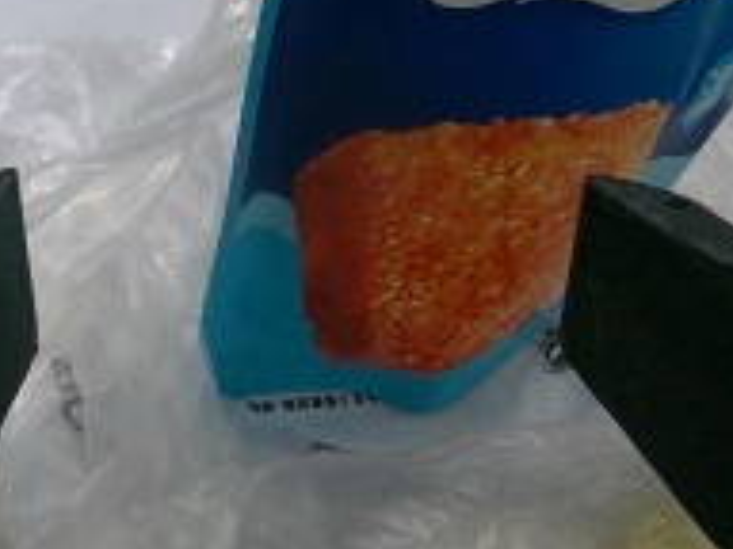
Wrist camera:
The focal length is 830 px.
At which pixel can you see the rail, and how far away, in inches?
I don't see any rail in this image.
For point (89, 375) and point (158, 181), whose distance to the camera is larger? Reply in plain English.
That would be point (158, 181).
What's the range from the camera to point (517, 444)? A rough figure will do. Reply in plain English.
Around 9 inches.
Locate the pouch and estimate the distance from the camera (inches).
(505, 20), 5 inches
